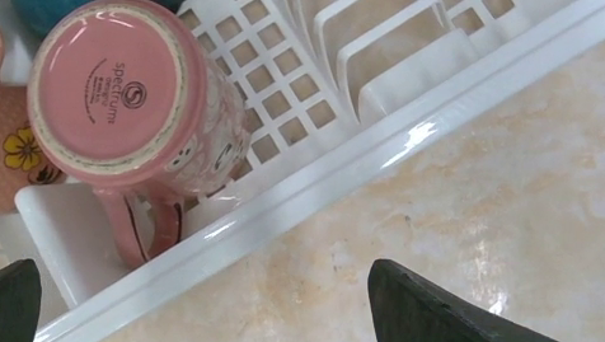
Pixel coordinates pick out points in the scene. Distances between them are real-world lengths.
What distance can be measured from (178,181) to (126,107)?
47 millimetres

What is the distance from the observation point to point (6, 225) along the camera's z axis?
1.113ft

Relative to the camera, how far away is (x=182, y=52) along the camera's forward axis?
230 millimetres

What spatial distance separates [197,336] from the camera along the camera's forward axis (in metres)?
0.34

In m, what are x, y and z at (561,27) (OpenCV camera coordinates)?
(0.087, -0.049, 0.204)

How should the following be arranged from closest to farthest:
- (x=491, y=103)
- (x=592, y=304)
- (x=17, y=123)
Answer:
(x=491, y=103) < (x=17, y=123) < (x=592, y=304)

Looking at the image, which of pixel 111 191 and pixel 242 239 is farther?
pixel 111 191

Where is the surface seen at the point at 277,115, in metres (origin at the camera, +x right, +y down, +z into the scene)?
(-0.017, -0.035, 0.348)

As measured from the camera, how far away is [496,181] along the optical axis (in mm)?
343

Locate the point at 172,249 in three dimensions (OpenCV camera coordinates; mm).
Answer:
(-50, 30, 205)

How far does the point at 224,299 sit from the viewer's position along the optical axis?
0.35 m

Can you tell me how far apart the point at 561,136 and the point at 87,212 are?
0.27 metres

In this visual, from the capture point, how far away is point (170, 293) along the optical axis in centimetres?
20.3

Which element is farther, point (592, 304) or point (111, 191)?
point (592, 304)

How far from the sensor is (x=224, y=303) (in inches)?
13.63

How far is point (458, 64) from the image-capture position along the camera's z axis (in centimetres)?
29.5

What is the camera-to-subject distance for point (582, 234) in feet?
1.10

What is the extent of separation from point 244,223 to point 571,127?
228mm

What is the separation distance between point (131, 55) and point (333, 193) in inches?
4.28

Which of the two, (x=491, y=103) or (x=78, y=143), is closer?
(x=491, y=103)

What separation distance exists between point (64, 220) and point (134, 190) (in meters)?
0.05

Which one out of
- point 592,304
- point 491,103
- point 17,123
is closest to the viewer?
point 491,103
